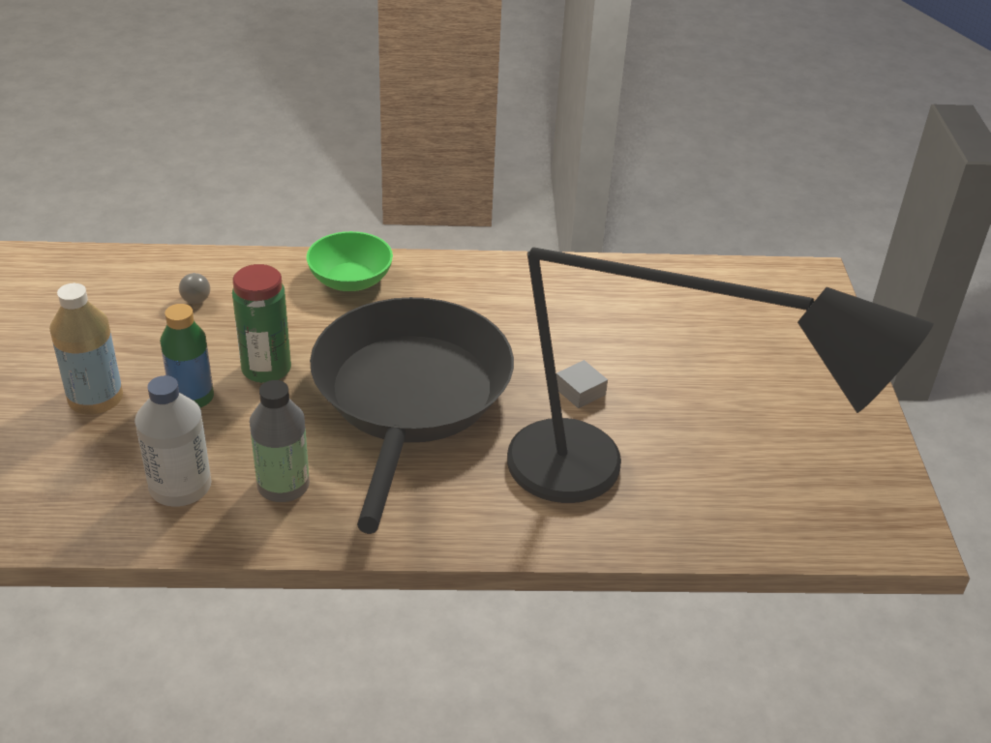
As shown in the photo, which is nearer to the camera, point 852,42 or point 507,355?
point 507,355

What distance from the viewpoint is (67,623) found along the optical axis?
2.21 m

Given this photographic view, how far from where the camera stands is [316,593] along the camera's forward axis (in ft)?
7.48

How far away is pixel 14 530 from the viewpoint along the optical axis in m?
1.30

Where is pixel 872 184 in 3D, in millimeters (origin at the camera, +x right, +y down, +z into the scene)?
(1042, -518, 3446)

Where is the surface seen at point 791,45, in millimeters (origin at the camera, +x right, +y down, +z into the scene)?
(969, -1068, 4085)

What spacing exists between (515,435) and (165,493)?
0.39 metres

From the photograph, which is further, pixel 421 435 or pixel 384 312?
pixel 384 312

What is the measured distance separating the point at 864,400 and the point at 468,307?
66.8cm

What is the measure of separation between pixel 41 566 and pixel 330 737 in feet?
2.97

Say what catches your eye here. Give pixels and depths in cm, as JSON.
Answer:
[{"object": "ball", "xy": [195, 288], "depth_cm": 157.6}, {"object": "jar", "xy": [261, 323], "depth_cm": 142.6}]

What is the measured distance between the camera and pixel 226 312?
1.59 metres

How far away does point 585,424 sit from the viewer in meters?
1.43

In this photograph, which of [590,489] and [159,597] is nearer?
[590,489]

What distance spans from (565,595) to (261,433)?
113.4cm

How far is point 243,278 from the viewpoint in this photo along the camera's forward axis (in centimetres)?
141.7

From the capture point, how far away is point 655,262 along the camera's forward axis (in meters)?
1.72

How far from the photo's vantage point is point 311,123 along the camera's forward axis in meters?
3.58
